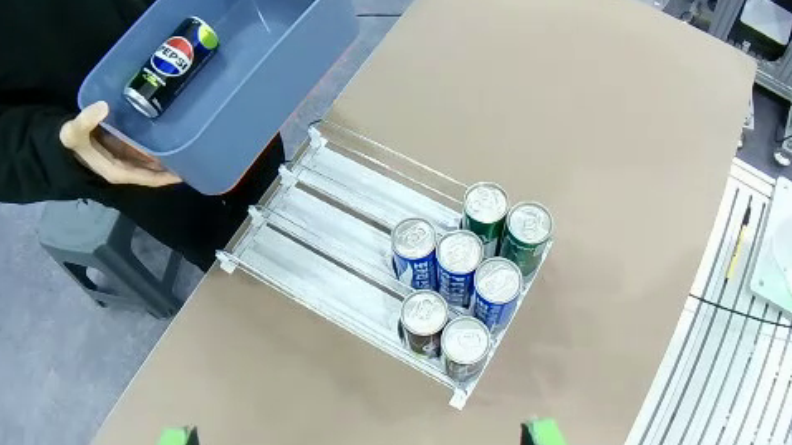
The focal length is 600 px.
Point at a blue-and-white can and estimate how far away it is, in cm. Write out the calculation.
Pixel: (497, 278)
Edge pixels: (476, 293), (519, 296)
Size in the image = sqrt((519 - 476)**2 + (296 - 293)**2) = 43 px
Actual size ~ 4.7 cm
Depth = focal length * actual size / size in the image = 600 * 4.7 / 43 = 65.6 cm
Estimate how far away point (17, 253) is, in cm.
192.1
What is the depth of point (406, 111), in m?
0.880
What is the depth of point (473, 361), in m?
0.608
